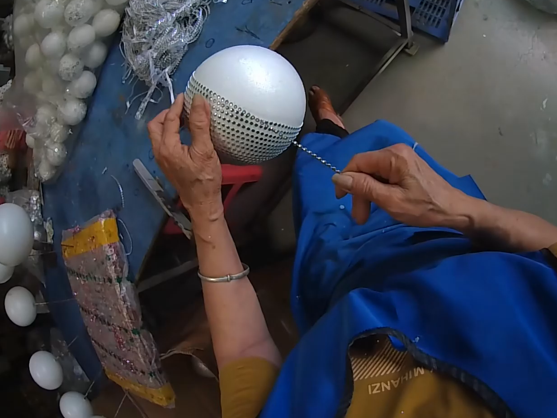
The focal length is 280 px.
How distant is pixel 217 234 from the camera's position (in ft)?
0.978

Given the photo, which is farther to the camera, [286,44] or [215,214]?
[286,44]

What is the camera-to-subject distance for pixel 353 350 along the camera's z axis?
0.714ft

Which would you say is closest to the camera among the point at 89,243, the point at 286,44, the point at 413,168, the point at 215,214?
the point at 413,168

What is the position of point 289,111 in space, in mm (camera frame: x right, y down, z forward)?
(11, -105, 287)

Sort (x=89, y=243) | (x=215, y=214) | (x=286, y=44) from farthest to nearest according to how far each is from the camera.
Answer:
(x=286, y=44) → (x=89, y=243) → (x=215, y=214)

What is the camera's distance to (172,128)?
269 millimetres

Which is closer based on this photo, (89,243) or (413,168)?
(413,168)

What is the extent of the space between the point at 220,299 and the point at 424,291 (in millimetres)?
218

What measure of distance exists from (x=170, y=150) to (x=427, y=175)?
0.799ft

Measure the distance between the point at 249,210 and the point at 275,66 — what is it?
91.9 cm

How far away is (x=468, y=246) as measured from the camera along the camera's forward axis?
0.837 ft

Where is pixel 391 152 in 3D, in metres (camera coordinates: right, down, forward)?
(0.093, -0.047, 0.214)

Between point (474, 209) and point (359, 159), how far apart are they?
115 mm

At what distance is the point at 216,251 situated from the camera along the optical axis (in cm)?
30.3

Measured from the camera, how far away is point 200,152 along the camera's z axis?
10.36 inches

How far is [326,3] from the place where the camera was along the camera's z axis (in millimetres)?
909

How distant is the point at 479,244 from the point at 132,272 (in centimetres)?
67.4

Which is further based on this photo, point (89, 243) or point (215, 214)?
point (89, 243)

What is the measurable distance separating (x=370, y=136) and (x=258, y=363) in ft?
1.458

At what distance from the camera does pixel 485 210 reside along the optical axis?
20.3 centimetres

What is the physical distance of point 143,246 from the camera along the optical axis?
0.552 metres

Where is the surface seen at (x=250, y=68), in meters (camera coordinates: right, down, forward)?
(-0.030, -0.141, 0.253)
